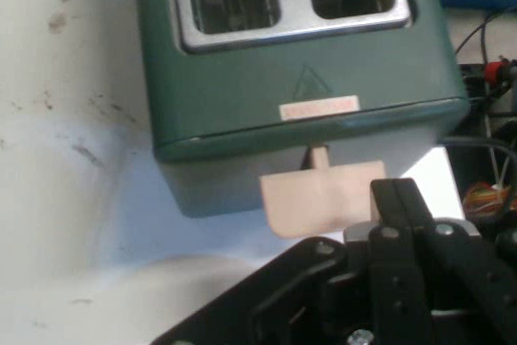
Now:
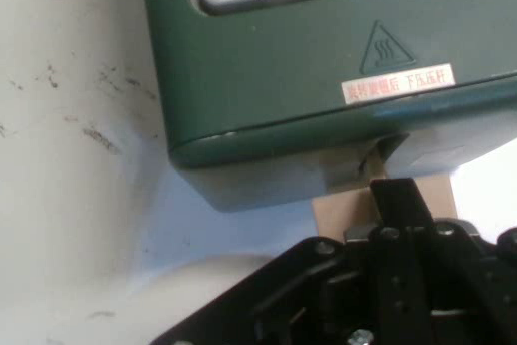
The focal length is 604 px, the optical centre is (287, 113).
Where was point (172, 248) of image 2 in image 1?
[143, 247]
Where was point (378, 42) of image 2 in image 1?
[306, 78]
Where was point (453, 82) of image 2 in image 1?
[358, 108]
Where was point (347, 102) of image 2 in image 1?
[283, 119]
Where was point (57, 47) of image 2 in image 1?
[53, 76]
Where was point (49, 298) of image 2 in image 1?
[35, 287]
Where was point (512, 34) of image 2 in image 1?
[400, 77]
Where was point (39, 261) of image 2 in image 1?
[28, 255]
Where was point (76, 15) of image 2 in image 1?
[71, 50]
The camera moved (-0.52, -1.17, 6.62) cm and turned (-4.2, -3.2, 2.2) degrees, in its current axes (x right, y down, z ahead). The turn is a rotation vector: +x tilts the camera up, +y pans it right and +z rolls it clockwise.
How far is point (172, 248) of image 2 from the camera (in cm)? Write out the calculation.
Match in image 1: (143, 247)
Lens distortion: small
With the camera's turn undone = (143, 247) rotated by (4.2, 3.2, -2.2) degrees = (184, 205)
Parallax in y = 205 − 248 = -43 px
Pixels from centre = 205 − 113 = 92 px
Depth = (focal length × move down − pixels from centre × move ahead) ÷ parallax = (604 × (-1.17) − 92 × 6.62) ÷ (-43) = (-706.68 − 609.04) ÷ (-43) = -1315.72 ÷ (-43) = 30.6 cm
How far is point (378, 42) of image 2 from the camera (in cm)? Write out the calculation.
Match in image 1: (306, 78)
Lens distortion: small
With the camera's turn undone = (306, 78) rotated by (4.2, 3.2, -2.2) degrees = (338, 32)
Parallax in x = 338 − 378 = -40 px
Pixels from centre = 338 − 287 = 51 px
Depth = (focal length × move right − pixels from centre × move ahead) ÷ parallax = (604 × (-0.52) − 51 × 6.62) ÷ (-40) = (-314.08 − 337.62) ÷ (-40) = -651.7 ÷ (-40) = 16.3 cm
